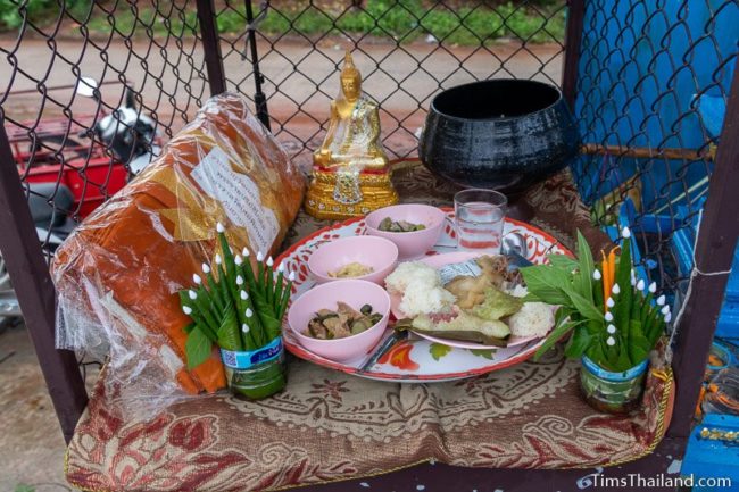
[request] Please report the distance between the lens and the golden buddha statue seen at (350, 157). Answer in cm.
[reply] ~163.0 cm
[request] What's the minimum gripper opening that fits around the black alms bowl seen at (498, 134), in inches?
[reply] ~9.2 in
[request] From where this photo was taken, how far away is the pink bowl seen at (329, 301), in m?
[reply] ~1.326 m
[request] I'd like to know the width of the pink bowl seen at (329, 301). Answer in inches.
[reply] ~5.2 in
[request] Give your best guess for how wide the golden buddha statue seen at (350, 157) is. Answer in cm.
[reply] ~12.1 cm
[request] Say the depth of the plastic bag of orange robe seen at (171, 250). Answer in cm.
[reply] ~125.2 cm
